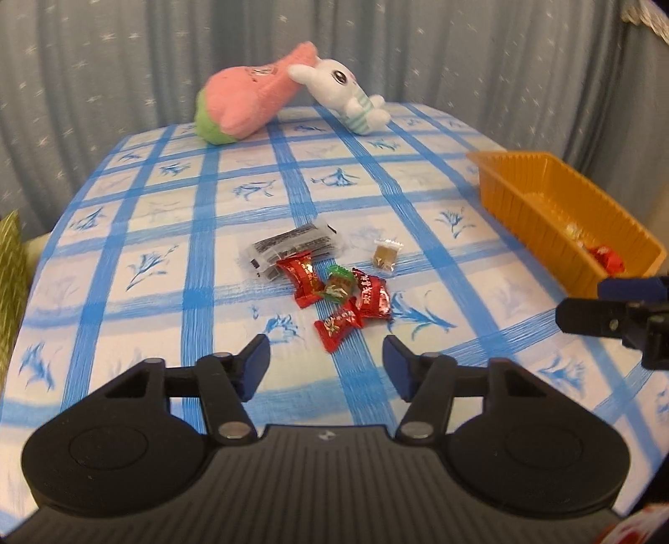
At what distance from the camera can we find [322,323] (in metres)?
0.24

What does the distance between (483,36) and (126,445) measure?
3.376 ft

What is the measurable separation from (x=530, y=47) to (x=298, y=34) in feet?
2.66

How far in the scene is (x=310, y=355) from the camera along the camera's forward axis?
0.734 feet

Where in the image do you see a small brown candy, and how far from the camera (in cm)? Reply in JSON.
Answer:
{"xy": [387, 254], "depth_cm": 28.9}

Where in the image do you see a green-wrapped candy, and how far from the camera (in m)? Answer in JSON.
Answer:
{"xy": [340, 287], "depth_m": 0.253}

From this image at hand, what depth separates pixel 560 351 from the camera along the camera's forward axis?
21.7 centimetres

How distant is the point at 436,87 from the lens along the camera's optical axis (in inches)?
30.21

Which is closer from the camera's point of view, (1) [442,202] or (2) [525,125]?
(1) [442,202]

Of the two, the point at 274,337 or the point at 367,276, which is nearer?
the point at 274,337

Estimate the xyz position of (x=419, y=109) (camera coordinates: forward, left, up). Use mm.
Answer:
(685, -230, 385)

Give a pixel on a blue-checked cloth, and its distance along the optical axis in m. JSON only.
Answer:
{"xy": [251, 176], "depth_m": 0.406}

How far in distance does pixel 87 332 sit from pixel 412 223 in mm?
356

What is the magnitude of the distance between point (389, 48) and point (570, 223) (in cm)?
61.1

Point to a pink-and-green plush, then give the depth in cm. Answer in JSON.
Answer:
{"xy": [247, 101], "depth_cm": 42.7}

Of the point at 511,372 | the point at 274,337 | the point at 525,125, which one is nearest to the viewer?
the point at 511,372

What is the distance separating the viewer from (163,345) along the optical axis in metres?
0.22

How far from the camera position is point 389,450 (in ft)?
0.18

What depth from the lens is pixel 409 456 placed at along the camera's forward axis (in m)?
0.05

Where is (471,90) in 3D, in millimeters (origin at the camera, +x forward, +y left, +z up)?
(759, -434, 522)

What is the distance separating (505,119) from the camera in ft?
3.02

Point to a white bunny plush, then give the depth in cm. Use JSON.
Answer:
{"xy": [343, 92], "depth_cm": 45.1}

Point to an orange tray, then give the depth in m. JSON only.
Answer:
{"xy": [519, 201], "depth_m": 0.293}
